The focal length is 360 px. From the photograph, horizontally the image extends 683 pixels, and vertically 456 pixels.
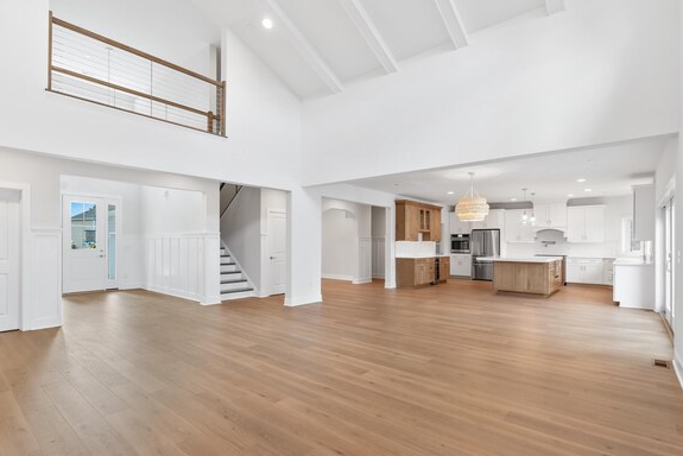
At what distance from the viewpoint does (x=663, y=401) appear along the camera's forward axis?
9.78 feet

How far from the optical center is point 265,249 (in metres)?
8.16

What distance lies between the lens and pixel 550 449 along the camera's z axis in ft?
7.34

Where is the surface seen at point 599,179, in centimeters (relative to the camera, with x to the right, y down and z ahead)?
(577, -107, 828)

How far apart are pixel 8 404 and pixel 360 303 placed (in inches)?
224

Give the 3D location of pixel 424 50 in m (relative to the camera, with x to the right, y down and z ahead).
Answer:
(1.25, -2.69, 5.51)

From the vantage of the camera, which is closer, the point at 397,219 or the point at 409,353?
the point at 409,353

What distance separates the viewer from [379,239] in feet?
41.0

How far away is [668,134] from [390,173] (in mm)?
3291

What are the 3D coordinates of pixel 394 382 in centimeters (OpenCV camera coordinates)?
(48, 141, 323)

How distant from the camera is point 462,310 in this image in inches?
268

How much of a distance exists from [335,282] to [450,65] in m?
7.66

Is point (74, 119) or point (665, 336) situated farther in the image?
point (665, 336)

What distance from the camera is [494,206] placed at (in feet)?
41.1

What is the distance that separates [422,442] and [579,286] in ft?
35.0

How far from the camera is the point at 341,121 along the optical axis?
6.54 m

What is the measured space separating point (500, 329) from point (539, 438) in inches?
124

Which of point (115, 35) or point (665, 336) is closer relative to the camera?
point (665, 336)

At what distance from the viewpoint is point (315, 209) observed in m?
7.62

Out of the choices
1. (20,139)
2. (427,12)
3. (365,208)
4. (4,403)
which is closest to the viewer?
(4,403)

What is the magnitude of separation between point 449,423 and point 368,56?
5.42 meters

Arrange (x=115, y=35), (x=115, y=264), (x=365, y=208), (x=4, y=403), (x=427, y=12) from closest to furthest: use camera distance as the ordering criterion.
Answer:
(x=4, y=403) < (x=427, y=12) < (x=115, y=35) < (x=115, y=264) < (x=365, y=208)

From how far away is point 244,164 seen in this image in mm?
6239
